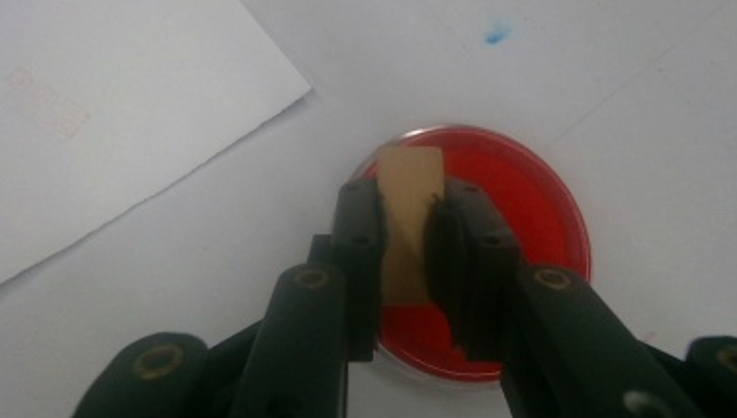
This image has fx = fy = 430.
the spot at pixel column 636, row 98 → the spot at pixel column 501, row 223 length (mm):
119
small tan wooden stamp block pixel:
column 409, row 196
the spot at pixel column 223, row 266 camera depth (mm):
131
